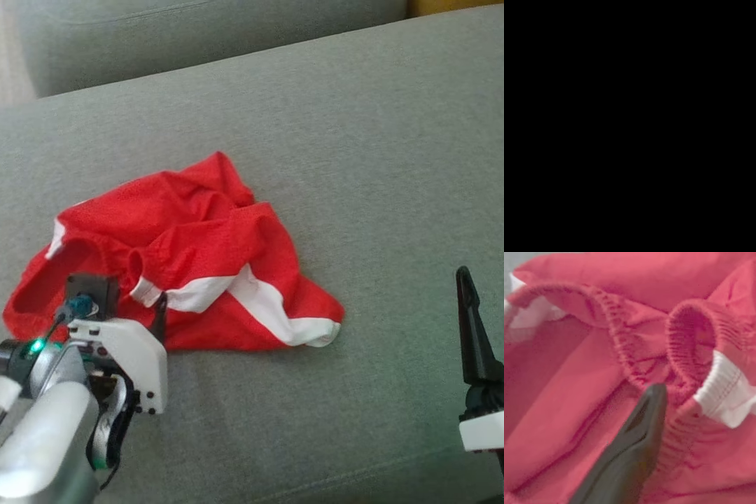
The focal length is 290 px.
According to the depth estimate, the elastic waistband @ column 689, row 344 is 12cm from the camera.
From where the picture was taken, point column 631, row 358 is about 14cm away.
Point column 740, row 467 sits 10cm from the camera.
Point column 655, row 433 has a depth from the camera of 9cm.
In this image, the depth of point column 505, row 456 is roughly 14cm.
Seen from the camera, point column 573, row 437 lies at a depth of 14cm.
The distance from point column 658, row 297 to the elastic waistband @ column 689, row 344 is 4cm.
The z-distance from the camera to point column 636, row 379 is 13cm.
